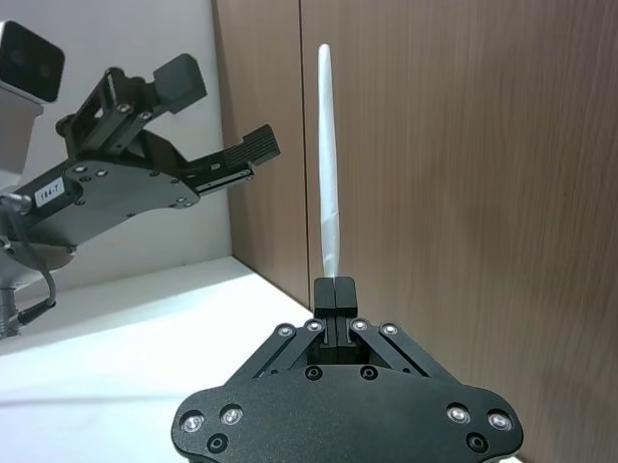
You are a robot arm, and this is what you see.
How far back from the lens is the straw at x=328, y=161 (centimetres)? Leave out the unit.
20.3
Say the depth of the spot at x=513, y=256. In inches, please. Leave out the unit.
14.1
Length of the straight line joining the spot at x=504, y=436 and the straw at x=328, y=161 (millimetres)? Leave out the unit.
142
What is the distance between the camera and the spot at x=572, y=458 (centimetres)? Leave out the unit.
34.1
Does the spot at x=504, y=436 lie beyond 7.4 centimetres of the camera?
yes
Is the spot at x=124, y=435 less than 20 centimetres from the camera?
no
